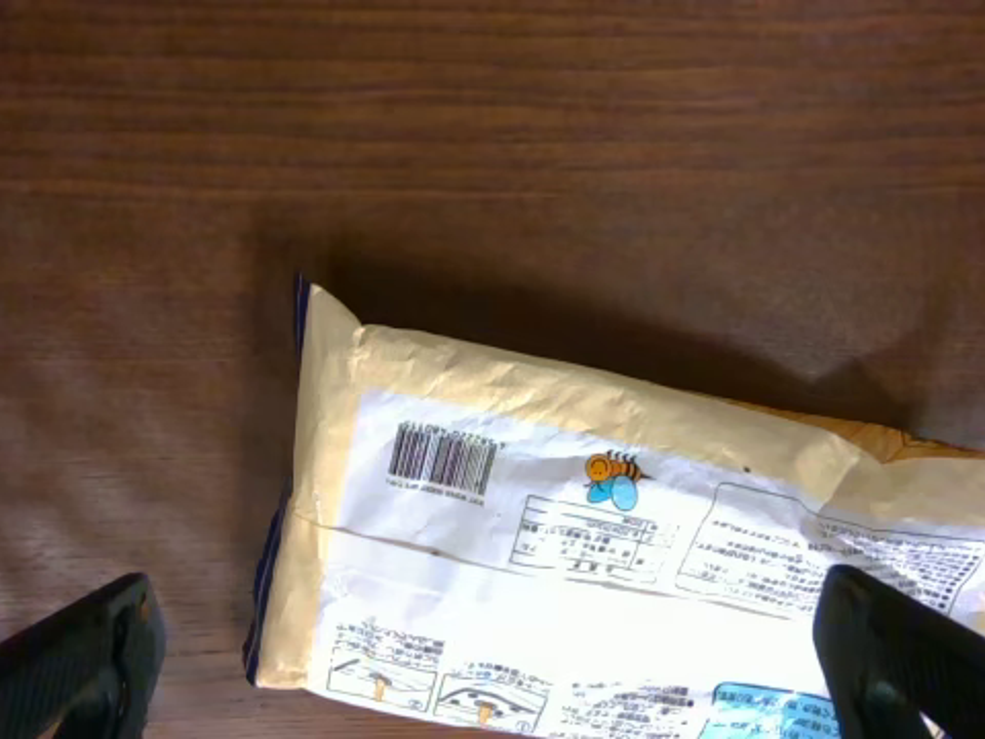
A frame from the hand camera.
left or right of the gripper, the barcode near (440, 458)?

Left

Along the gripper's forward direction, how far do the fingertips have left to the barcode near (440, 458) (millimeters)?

69 mm

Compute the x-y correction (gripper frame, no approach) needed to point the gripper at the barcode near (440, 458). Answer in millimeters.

13 mm left, 21 mm down

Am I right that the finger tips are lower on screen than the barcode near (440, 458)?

Yes

